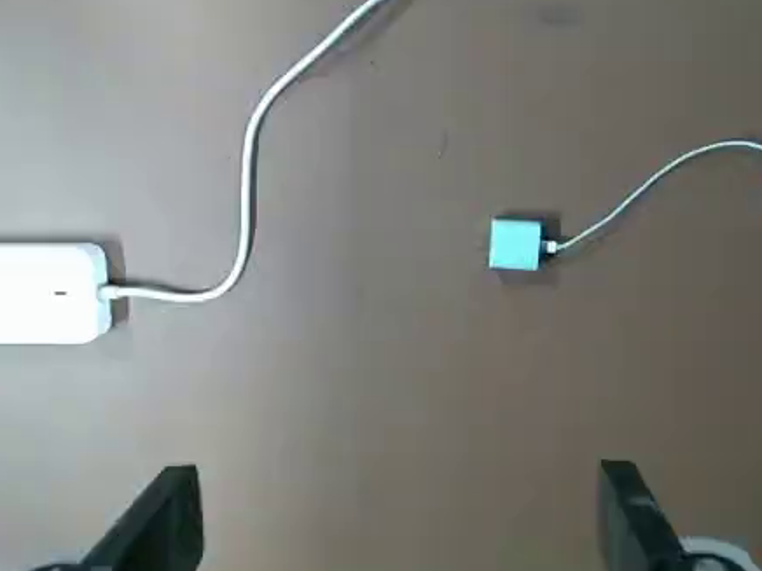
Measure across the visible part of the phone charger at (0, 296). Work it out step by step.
Real size ≈ 9.0 cm
Endpoints: (0, 245), (0, 343)
Size in the image = 343 - 245 = 98 px
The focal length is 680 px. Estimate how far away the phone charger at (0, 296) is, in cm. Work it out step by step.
Distance from the camera = focal length * real size / size in the image = 680 * 9.0 / 98 = 62.4 cm
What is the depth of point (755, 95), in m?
0.591
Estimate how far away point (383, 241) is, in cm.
61.9
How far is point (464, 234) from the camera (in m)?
0.617
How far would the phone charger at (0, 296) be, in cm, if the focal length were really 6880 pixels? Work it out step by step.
Distance from the camera = focal length * real size / size in the image = 6880 * 9.0 / 98 = 631.8 cm
